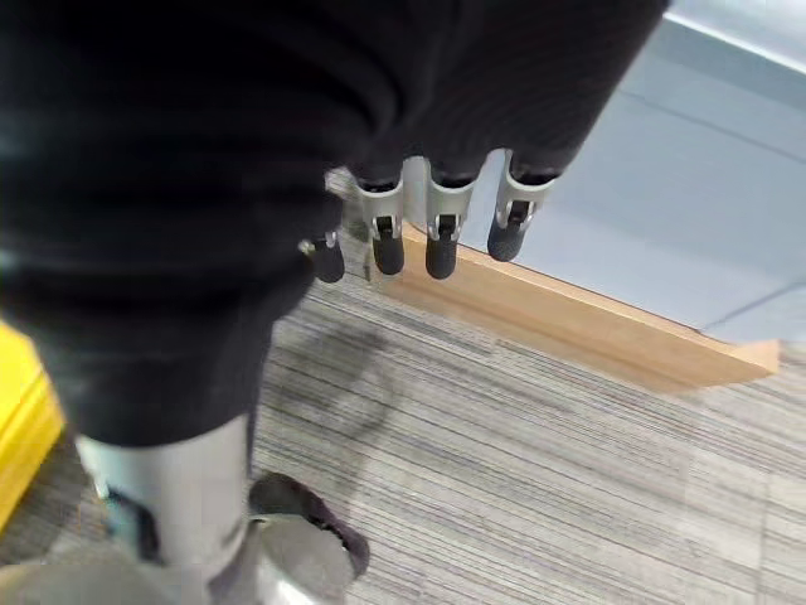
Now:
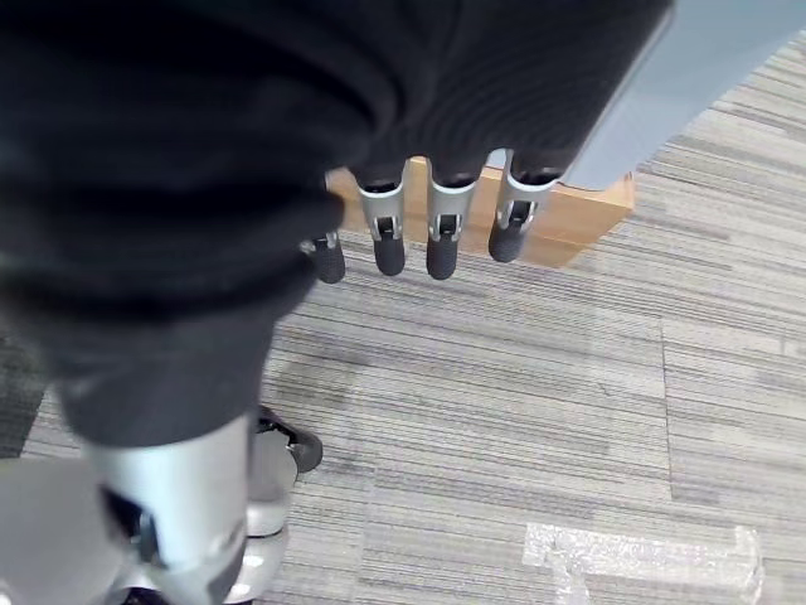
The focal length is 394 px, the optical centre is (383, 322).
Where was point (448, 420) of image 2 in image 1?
[510, 552]
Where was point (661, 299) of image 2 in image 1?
[773, 450]
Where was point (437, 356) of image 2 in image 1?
[509, 473]
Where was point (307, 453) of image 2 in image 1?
[353, 559]
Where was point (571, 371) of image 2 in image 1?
[656, 519]
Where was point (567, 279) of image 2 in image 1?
[668, 408]
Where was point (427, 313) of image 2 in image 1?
[505, 420]
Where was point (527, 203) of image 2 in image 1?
on the gripper
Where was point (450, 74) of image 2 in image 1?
on the gripper
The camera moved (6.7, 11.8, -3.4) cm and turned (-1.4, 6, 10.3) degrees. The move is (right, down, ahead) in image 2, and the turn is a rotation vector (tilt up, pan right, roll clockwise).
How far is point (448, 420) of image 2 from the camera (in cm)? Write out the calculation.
Same point in image 1: (510, 552)
Lens distortion: small
Without the rotation = (510, 552) rotated by (1.4, -6, -10.3) degrees = (501, 511)
Disparity in y = 511 − 420 = 91 px
Pixels from centre = 511 − 322 = 189 px
Depth = (focal length × move down − pixels from centre × move ahead) / disparity = (394 × 11.8 − 189 × (-3.4)) / 91 = (4649.2 − (-642.6)) / 91 = 5291.8 / 91 = 58.2 cm
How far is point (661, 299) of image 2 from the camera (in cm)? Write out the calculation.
Same point in image 1: (773, 450)
Lens distortion: small
Without the rotation = (773, 450) rotated by (1.4, -6, -10.3) degrees = (711, 367)
Disparity in y = 367 − 299 = 68 px
Pixels from centre = 367 − 322 = 45 px
Depth = (focal length × move down − pixels from centre × move ahead) / disparity = (394 × 11.8 − 45 × (-3.4)) / 68 = (4649.2 − (-153)) / 68 = 4802.2 / 68 = 70.6 cm
